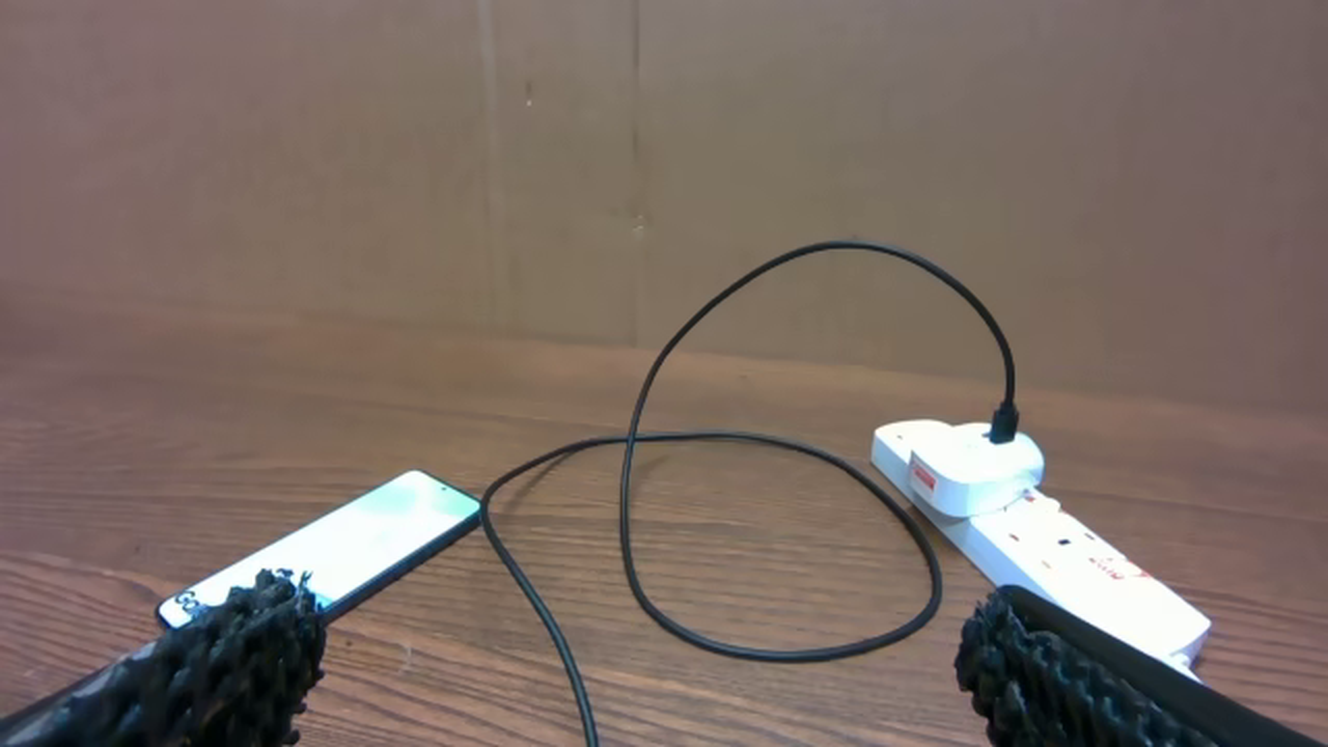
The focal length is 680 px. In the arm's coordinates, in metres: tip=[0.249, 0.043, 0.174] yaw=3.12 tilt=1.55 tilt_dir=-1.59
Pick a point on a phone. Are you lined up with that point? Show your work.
Phone: at (357, 548)
Going straight down, the gripper lands: below the picture
Offset right in the picture: about -0.169 m
Offset up in the picture: about 0.223 m
Picture right, in the arm's axes = (cos(yaw), sin(yaw)) = (cos(3.12), sin(3.12)) = (-1.000, 0.022)
Picture up, in the arm's axes = (-sin(yaw), cos(yaw)) = (-0.022, -1.000)
Move = offset right * picture right + offset up * picture up = -0.169 * (-1.000, 0.022) + 0.223 * (-0.022, -1.000) = (0.164, -0.227) m
New position = tip + move = (0.249, 0.043) + (0.164, -0.227) = (0.413, -0.184) m
Distance to move = sqrt(0.164^2 + (-0.227)^2) = 0.280 m
Lined up (within 0.02 m)? 0.280 >= 0.02, so no
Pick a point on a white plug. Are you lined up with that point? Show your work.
White plug: at (970, 478)
Going straight down, the gripper lands: below the picture
Offset right in the picture: about 0.169 m
Offset up in the picture: about 0.236 m
Picture right, in the arm's axes = (cos(yaw), sin(yaw)) = (cos(3.12), sin(3.12)) = (-1.000, 0.022)
Picture up, in the arm's axes = (-sin(yaw), cos(yaw)) = (-0.022, -1.000)
Move = offset right * picture right + offset up * picture up = 0.169 * (-1.000, 0.022) + 0.236 * (-0.022, -1.000) = (-0.174, -0.232) m
New position = tip + move = (0.249, 0.043) + (-0.174, -0.232) = (0.075, -0.189) m
Distance to move = sqrt((-0.174)^2 + (-0.232)^2) = 0.290 m
Lined up (within 0.02 m)? 0.290 >= 0.02, so no
